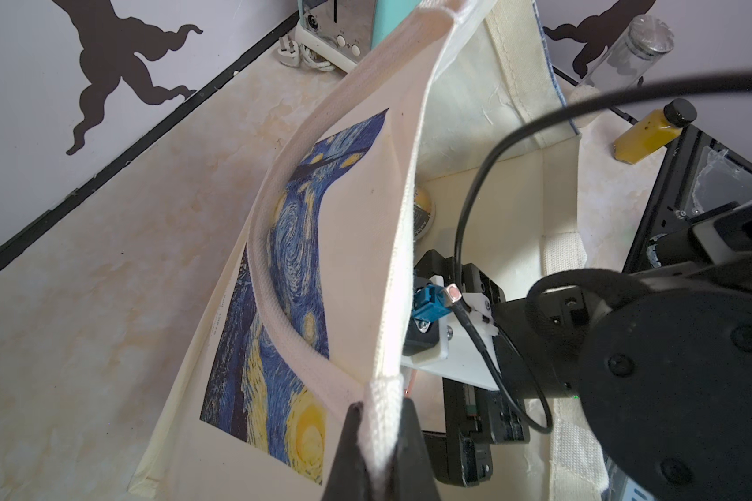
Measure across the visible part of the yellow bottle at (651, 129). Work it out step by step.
Real size ≈ 5.4 cm
Endpoints: (644, 117), (662, 145)
Size in the image = sqrt((662 - 644)^2 + (145 - 117)^2) = 33 px
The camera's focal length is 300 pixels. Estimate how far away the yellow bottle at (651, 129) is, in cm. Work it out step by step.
Distance from the camera = focal length * real size / size in the image = 300 * 5.4 / 33 = 49.1 cm
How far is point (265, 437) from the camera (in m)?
0.162
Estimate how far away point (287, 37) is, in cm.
50.4
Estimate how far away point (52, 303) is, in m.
0.359
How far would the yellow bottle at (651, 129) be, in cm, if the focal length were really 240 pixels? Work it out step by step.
Distance from the camera = focal length * real size / size in the image = 240 * 5.4 / 33 = 39.3 cm
